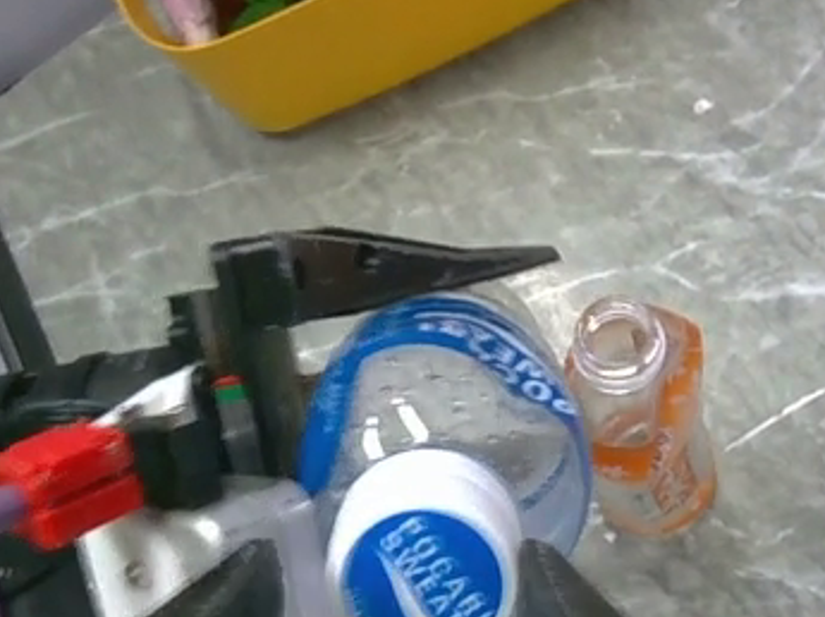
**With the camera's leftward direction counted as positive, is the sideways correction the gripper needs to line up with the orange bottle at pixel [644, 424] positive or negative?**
Negative

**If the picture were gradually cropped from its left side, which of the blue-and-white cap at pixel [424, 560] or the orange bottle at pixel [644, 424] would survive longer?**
The orange bottle

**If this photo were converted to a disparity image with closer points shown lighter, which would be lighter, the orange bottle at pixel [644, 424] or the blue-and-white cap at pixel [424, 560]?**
The blue-and-white cap

